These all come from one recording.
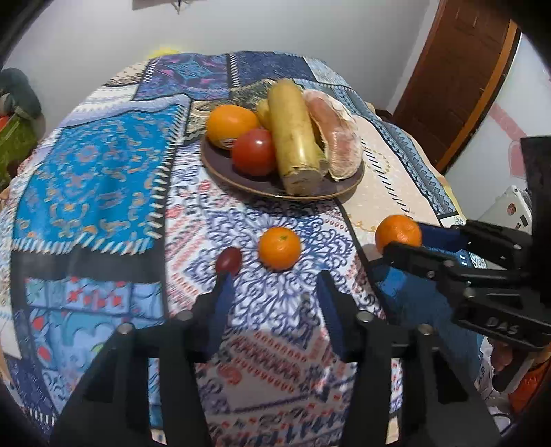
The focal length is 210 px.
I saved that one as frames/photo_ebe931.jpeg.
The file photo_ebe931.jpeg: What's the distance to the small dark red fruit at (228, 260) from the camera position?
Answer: 15.2 cm
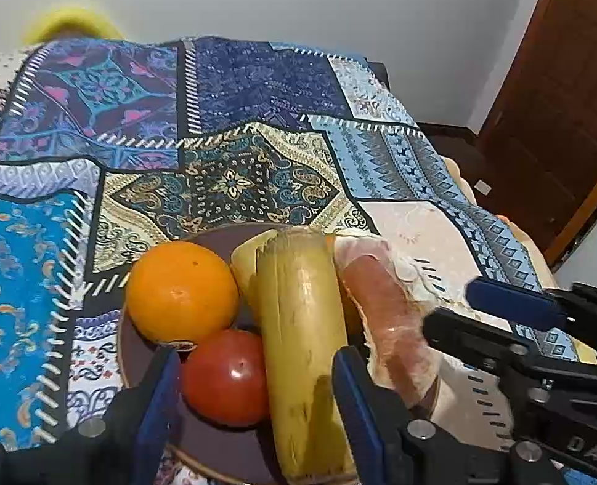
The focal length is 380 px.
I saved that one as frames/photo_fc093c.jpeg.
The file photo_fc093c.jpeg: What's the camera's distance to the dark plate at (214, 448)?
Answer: 15.7 cm
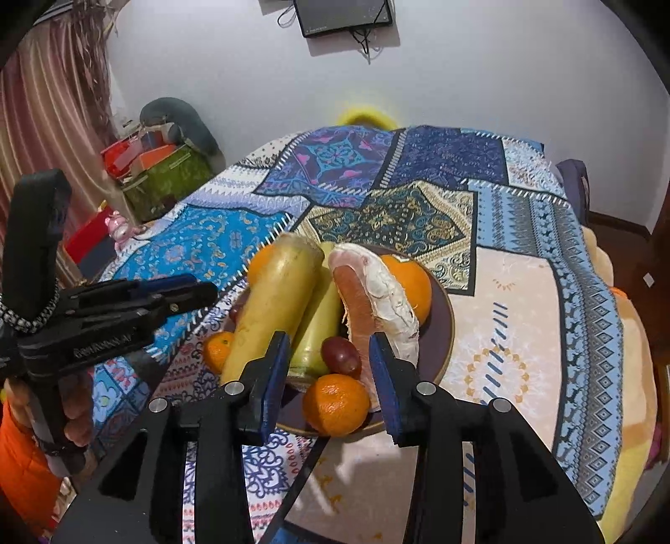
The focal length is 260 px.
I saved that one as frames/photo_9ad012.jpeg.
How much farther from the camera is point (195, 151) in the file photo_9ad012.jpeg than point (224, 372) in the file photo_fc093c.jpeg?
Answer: 114.3 cm
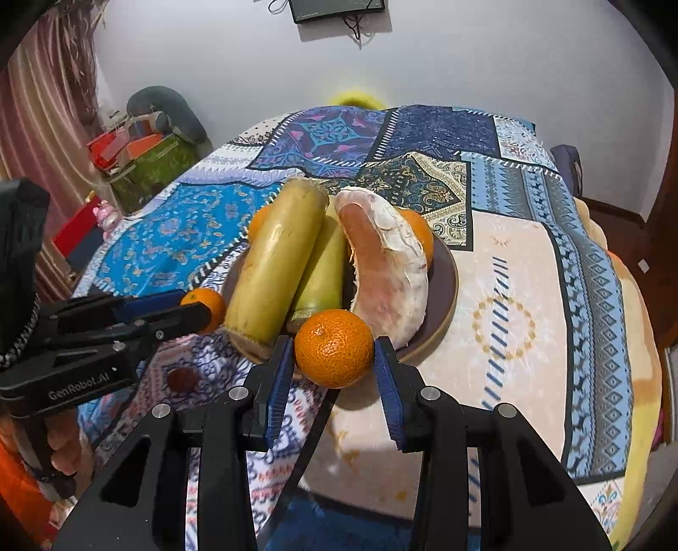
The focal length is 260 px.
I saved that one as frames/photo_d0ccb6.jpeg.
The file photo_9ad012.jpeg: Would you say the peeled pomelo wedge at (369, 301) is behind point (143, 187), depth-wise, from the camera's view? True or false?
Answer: False
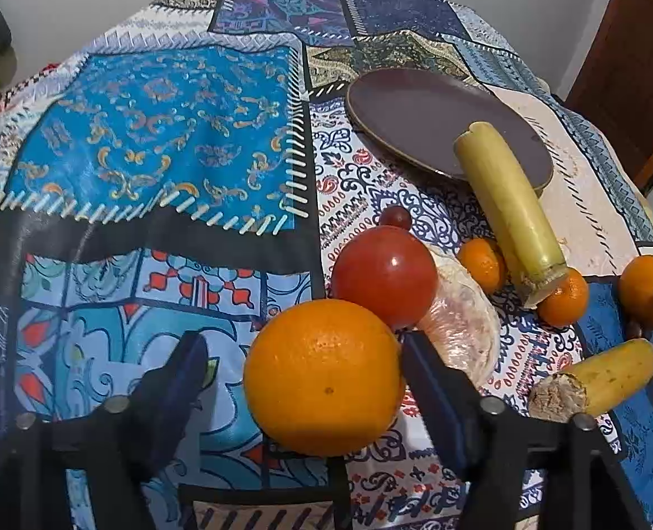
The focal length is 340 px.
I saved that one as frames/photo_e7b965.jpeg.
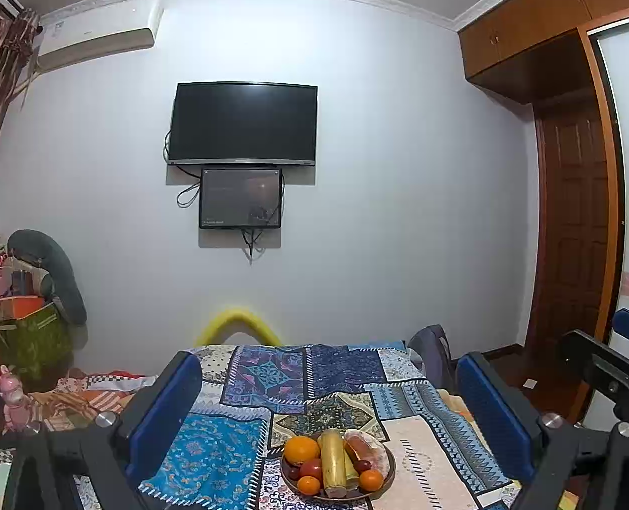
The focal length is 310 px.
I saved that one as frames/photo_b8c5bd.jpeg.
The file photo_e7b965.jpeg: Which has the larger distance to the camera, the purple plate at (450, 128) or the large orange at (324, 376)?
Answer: The purple plate
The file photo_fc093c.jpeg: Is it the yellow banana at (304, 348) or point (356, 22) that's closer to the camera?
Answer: The yellow banana at (304, 348)
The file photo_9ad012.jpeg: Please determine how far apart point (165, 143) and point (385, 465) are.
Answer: 168.2 cm
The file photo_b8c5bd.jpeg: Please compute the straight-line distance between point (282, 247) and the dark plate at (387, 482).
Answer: 126.8 cm
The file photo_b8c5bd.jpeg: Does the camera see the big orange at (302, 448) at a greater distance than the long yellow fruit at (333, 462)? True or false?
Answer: True
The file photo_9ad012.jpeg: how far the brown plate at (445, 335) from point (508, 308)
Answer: 7.3 cm
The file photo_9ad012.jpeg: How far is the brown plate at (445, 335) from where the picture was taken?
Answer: 17.2 cm
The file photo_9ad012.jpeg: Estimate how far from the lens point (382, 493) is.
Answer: 11.7 cm
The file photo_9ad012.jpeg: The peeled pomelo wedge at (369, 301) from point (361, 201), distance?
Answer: 25.7 cm
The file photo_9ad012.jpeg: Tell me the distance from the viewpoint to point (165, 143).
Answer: 114.8 cm
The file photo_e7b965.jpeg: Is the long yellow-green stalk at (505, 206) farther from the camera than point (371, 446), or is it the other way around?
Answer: The long yellow-green stalk at (505, 206)
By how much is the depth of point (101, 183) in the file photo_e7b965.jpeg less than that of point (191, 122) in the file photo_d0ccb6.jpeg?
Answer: 94.8 cm
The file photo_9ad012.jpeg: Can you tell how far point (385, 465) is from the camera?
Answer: 13.0 cm
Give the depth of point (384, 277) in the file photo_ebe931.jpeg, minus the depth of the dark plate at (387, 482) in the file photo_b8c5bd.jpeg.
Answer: -20.2 cm
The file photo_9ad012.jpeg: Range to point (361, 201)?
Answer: 36.6 cm
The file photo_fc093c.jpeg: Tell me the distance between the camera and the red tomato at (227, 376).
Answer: 15.7 cm
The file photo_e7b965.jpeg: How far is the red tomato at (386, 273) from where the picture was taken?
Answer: 14.0 cm
